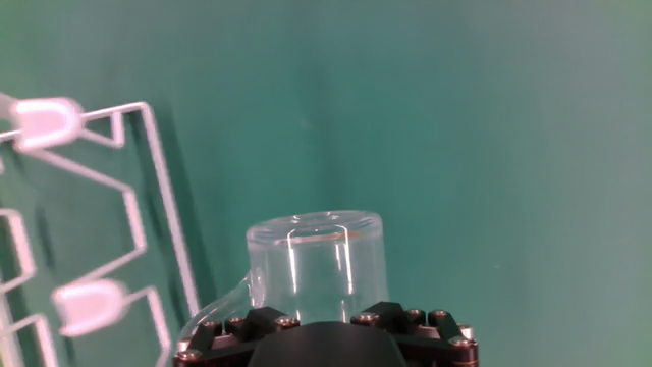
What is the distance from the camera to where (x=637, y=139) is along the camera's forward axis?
38.9 cm

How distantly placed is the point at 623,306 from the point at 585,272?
4.6 centimetres

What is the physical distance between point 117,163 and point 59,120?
0.531ft

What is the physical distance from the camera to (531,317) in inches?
14.86

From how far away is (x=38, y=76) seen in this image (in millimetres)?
337

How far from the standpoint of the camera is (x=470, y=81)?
373 millimetres

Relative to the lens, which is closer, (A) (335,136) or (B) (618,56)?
(A) (335,136)

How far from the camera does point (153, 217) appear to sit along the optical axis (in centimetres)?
34.6

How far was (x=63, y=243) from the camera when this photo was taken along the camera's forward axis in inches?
13.31

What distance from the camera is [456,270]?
14.60 inches

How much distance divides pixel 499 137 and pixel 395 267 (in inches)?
5.35

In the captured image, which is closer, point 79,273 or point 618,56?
point 79,273

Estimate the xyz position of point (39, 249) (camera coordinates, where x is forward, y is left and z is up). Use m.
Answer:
(0.336, 0.212, -0.043)

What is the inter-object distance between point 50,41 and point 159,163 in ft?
0.39

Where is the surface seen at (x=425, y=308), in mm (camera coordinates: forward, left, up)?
(367, -76, -94)

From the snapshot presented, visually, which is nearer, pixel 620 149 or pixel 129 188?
pixel 129 188

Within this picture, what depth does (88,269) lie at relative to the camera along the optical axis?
34.0 cm

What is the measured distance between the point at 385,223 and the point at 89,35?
0.26 m

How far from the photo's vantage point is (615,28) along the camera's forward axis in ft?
1.27

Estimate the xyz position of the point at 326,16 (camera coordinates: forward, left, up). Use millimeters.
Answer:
(359, 3, 135)

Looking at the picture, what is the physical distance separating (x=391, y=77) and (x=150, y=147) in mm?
193
